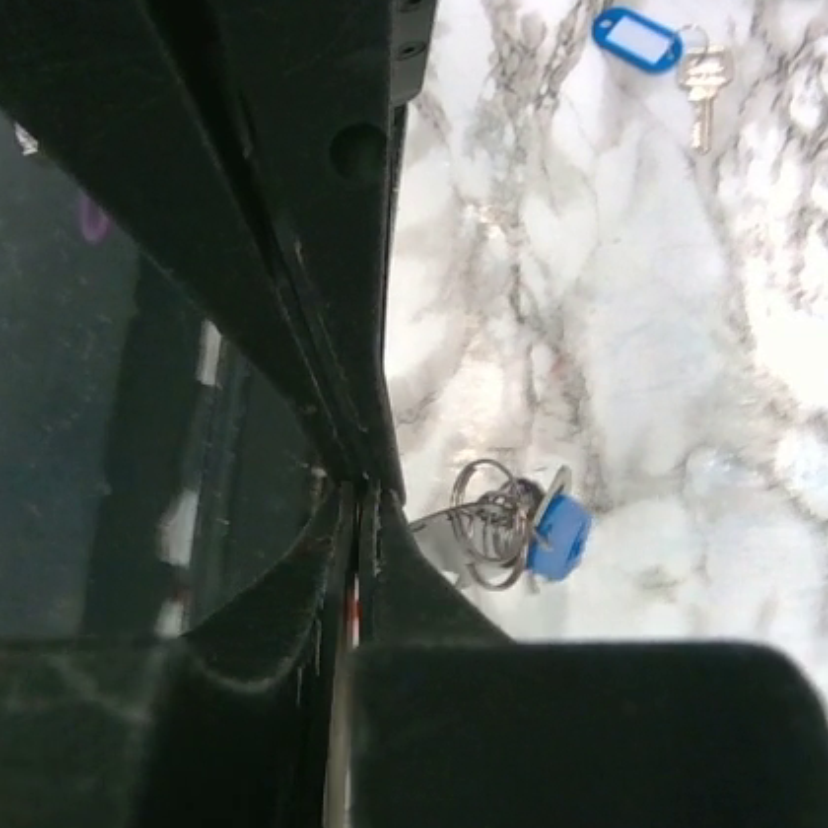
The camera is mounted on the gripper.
the blue-tag key located at column 623, row 34 measured width: 0.024 meters.
the blue-tag key located at column 623, row 34 depth (from camera): 0.379 meters.
